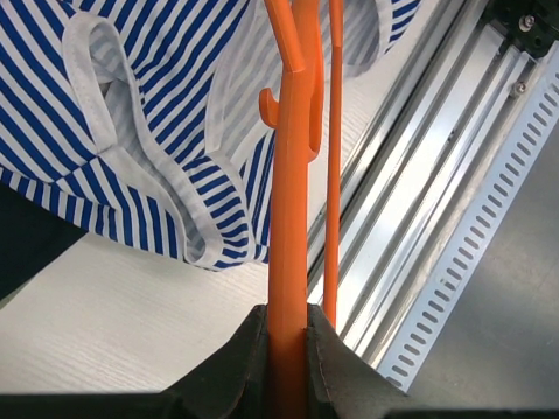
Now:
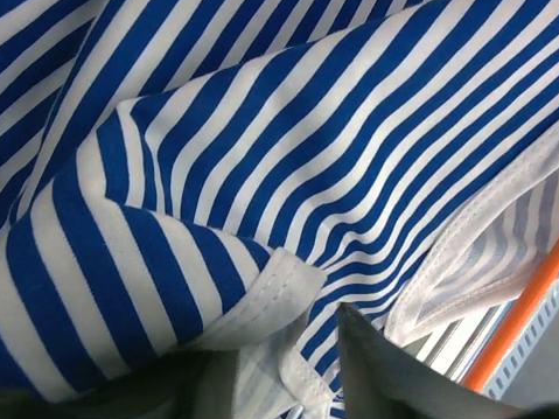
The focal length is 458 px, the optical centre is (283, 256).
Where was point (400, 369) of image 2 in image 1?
on the gripper
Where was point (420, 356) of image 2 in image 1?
[395, 151]
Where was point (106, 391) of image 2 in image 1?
on the gripper
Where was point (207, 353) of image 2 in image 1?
on the gripper
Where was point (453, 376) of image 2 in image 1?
[442, 171]
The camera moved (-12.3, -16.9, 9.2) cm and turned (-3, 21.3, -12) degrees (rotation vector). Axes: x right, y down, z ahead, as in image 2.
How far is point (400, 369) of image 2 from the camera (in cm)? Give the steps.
Same point in image 1: it moves with the camera, so can't triangulate
Depth by eye ≈ 9.1 cm
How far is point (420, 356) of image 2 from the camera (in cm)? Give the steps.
Same point in image 1: (395, 151)
Lens distortion: small
Corrected for the turn = (395, 151) rotated by (3, -21.3, 12) degrees = (245, 136)
Disparity in y = 136 − 356 = -220 px
Pixels from centre = 136 − 256 = -120 px
Depth = (focal length × move down − pixels from centre × move ahead) / disparity = (458 × (-16.9) − (-120) × 9.2) / (-220) = (-7740.2 − (-1104)) / (-220) = -6636.2 / (-220) = 30.2 cm
